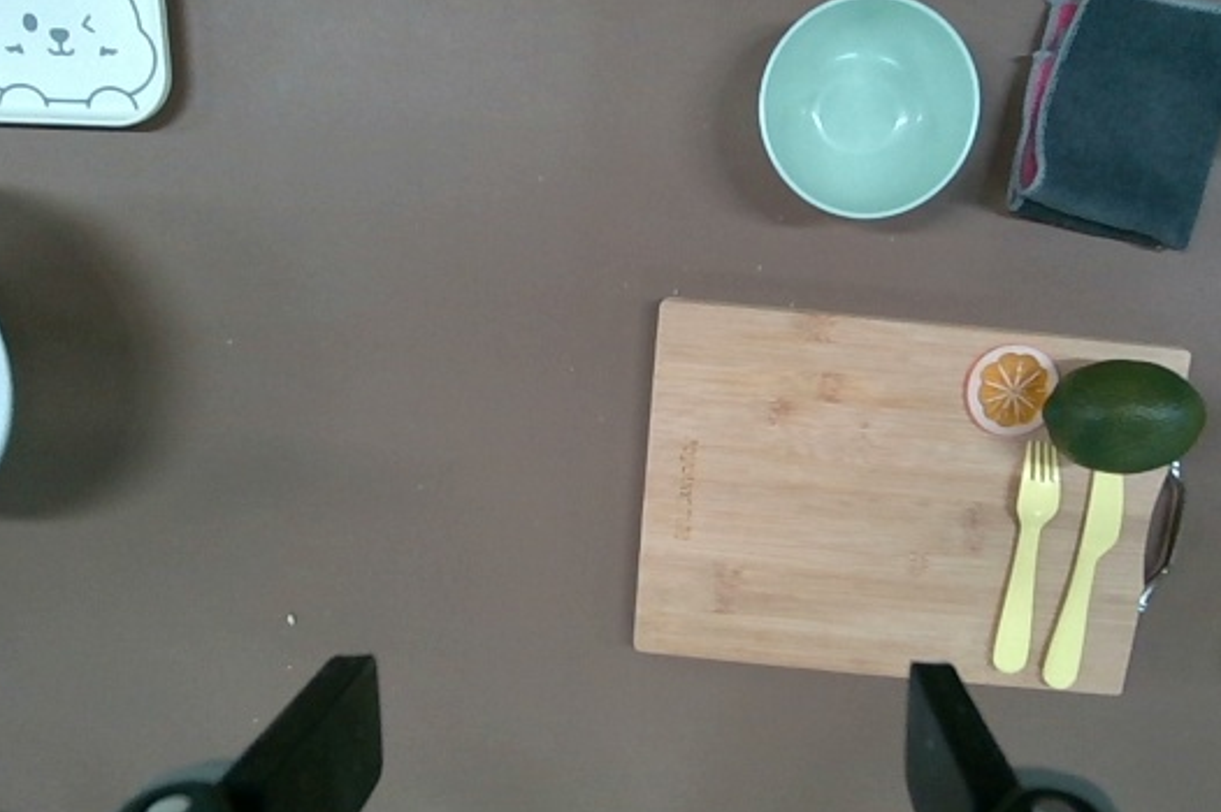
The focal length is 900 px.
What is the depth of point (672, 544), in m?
0.58
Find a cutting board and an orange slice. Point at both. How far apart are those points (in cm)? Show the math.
Cutting board: at (832, 504), depth ≈ 57.1 cm
Orange slice: at (1008, 388), depth ≈ 54.9 cm
Gap in the image plane ≈ 12.9 cm
Depth gap = 57.1 - 54.9 = 2.2 cm
Straight-line distance = sqrt(gap in the image plane^2 + depth gap^2) = sqrt(12.9^2 + 2.2^2) = 13.1 cm
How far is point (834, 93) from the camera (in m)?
0.52
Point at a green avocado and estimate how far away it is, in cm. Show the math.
Location: (1120, 416)
Edges: (1124, 360), (1124, 472)
Size in pixels = 472 - 360 = 112 px
Real size ≈ 6.3 cm
Depth = focal length * real size / size in pixels = 900 * 6.3 / 112 = 50.6 cm
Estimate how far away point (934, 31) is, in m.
0.49
